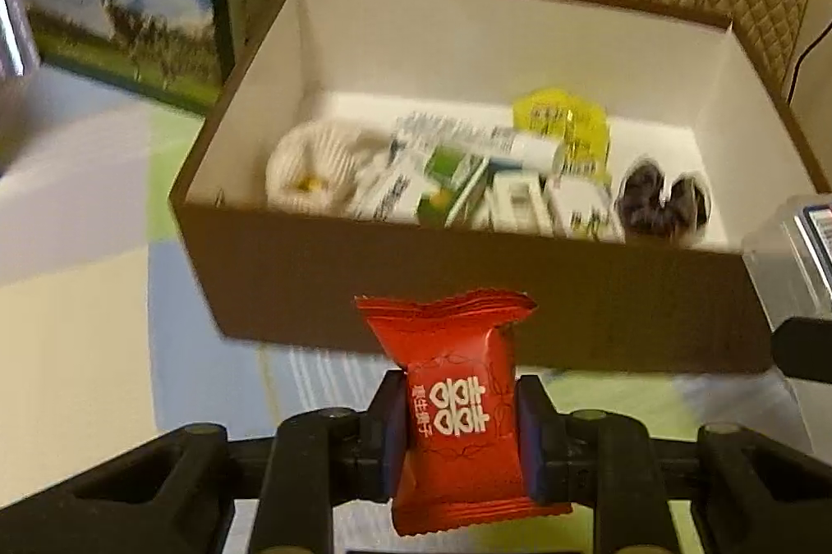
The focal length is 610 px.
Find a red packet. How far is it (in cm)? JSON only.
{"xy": [451, 346], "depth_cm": 14.4}
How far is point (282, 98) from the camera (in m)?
0.42
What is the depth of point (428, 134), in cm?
44.5
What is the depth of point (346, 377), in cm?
33.1
